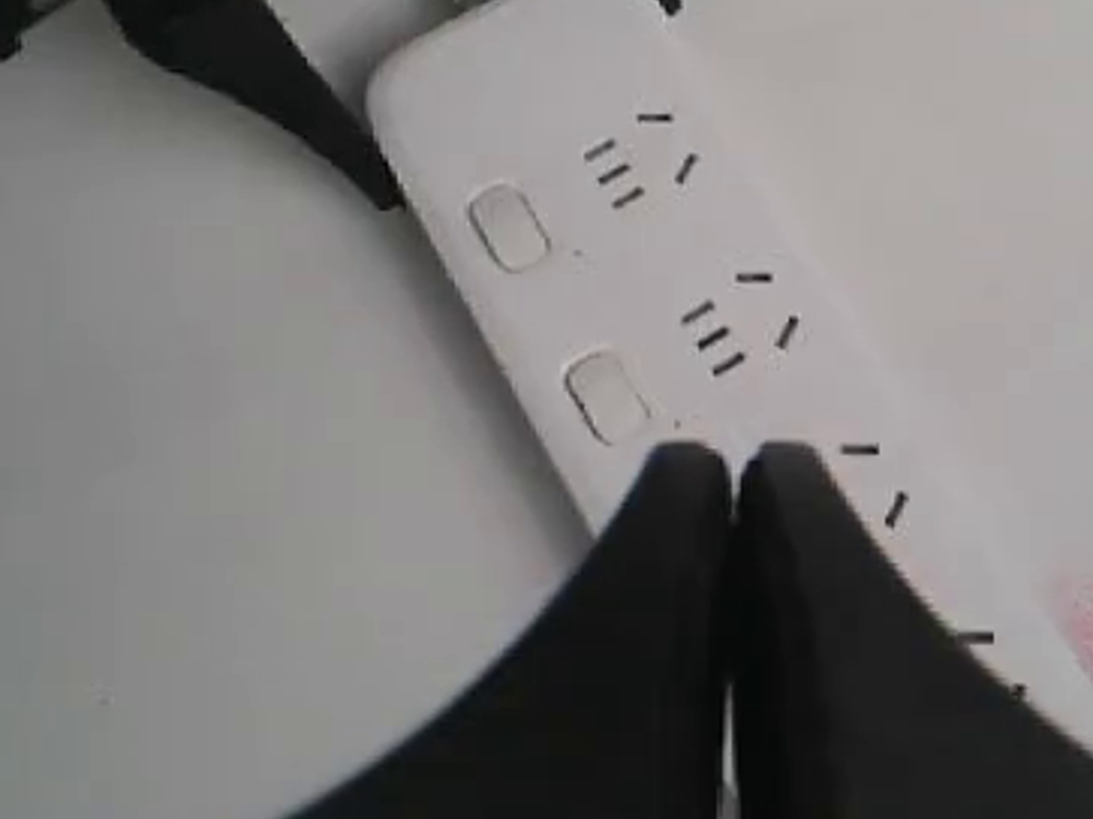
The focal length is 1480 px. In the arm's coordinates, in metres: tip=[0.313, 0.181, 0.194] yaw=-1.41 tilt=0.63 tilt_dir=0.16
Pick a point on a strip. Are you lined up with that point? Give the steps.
Strip: at (660, 278)
Spot straight below the gripper: (697, 627)
Offset right in the picture ~ -0.009 m
Offset up in the picture ~ 0.069 m
Picture right, in the arm's axes = (cos(yaw), sin(yaw)) = (cos(-1.41), sin(-1.41)) = (0.160, -0.987)
Picture up, in the arm's axes = (-sin(yaw), cos(yaw)) = (0.987, 0.160)
Move = offset right * picture right + offset up * picture up = -0.009 * (0.160, -0.987) + 0.069 * (0.987, 0.160) = (0.067, 0.020) m
New position = tip + move = (0.313, 0.181) + (0.067, 0.020) = (0.380, 0.201) m
Length of the move = sqrt(0.067**2 + 0.020**2) = 0.070 m
Lined up (within 0.02 m)? 0.070 >= 0.02, so no
